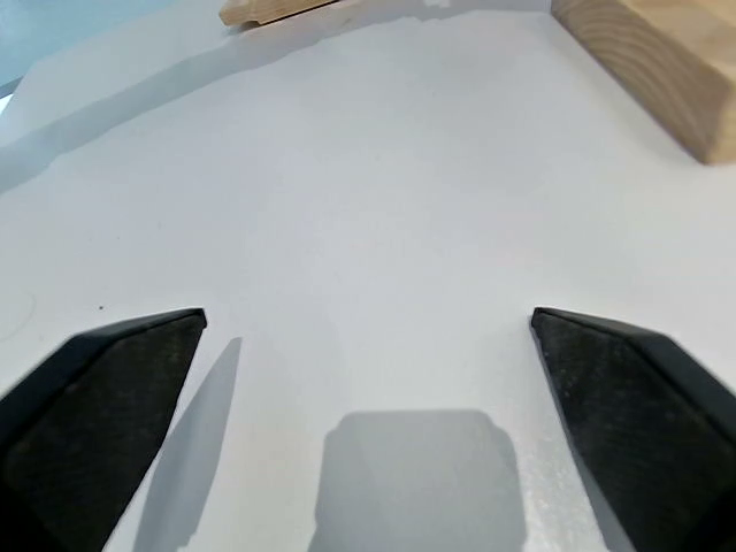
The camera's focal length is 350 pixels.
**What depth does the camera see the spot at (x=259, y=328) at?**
12.3 centimeters, roughly.

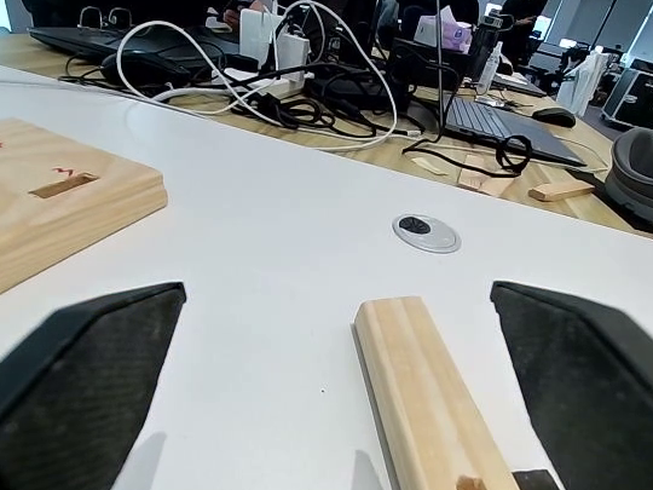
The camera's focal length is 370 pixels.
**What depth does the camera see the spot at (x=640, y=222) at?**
44.4 centimeters, roughly.

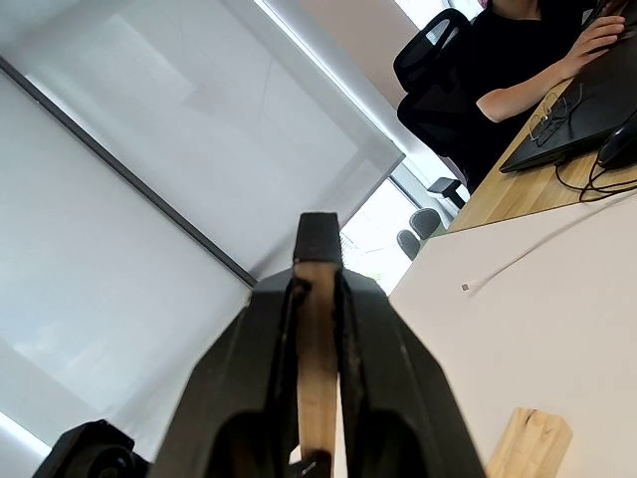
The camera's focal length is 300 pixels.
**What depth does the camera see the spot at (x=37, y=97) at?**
131.7 centimeters, roughly.

